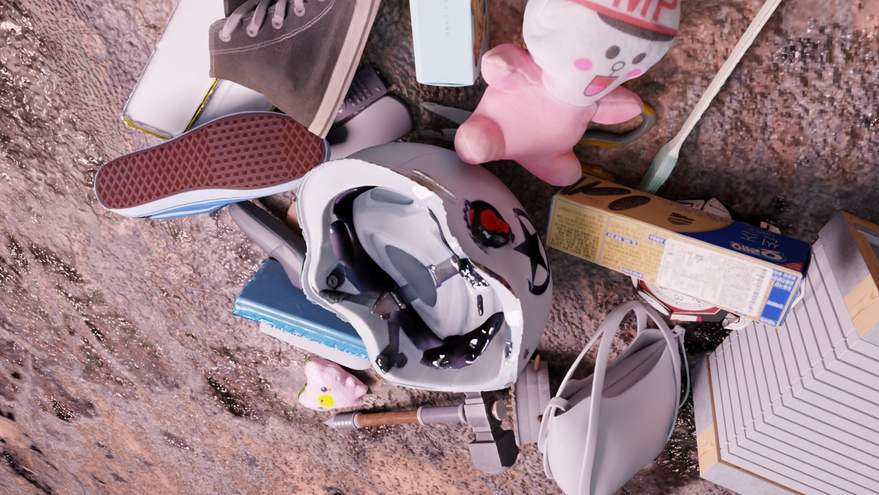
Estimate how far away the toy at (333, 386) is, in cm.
87.1
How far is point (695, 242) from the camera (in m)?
0.516
